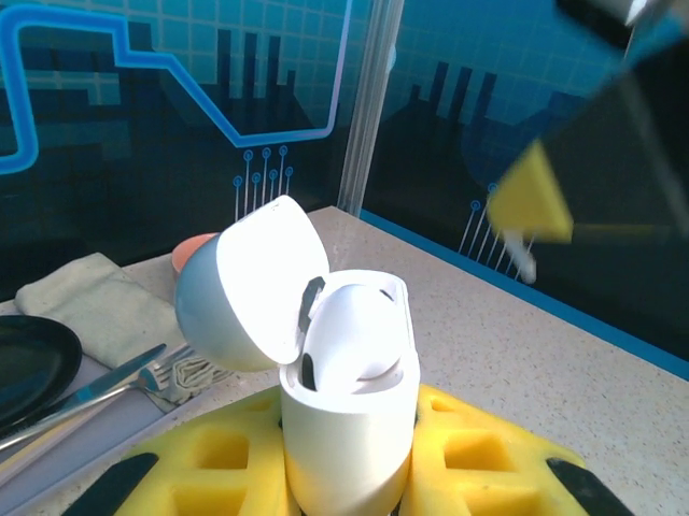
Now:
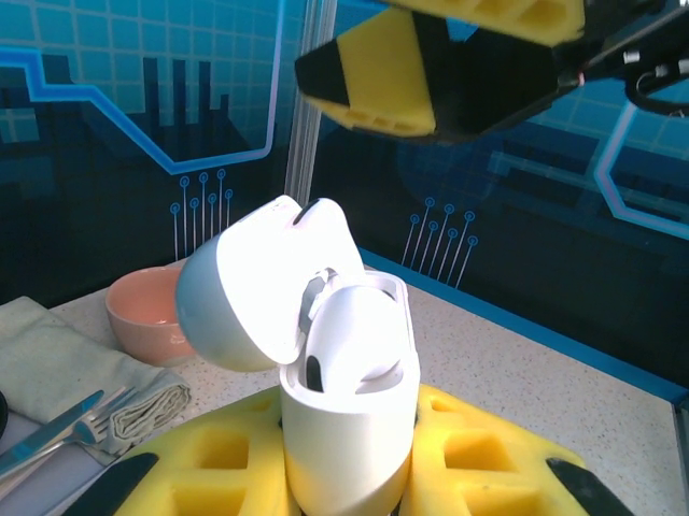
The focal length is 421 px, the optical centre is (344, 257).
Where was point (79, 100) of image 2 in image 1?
[157, 68]
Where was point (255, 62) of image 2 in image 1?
[323, 40]
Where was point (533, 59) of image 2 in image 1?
moved
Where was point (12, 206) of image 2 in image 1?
[93, 167]
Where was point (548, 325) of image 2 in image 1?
[616, 323]
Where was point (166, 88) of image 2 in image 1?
[237, 61]
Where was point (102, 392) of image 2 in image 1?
[165, 346]
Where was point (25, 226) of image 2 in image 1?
[103, 186]
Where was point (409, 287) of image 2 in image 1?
[466, 274]
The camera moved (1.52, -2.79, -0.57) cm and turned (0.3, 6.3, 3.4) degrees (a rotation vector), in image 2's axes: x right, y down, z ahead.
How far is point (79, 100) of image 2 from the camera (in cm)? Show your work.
Same point in image 1: (157, 68)
Lens distortion: small
With the camera's turn undone = (157, 68) rotated by (-0.3, -6.3, -3.4) degrees = (87, 73)
Parallax in y = 73 - 100 = -27 px
Pixels from centre = 73 - 257 = -184 px
Depth = (focal length × move down - pixels from centre × move ahead) / parallax = (421 × (-2.79) - (-184) × (-0.57)) / (-27) = (-1174.59 - 104.88) / (-27) = -1279.47 / (-27) = 47.4 cm
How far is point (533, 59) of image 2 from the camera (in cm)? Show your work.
Same point in image 1: it moved, so can't triangulate
Depth by eye ≈ 14.7 cm
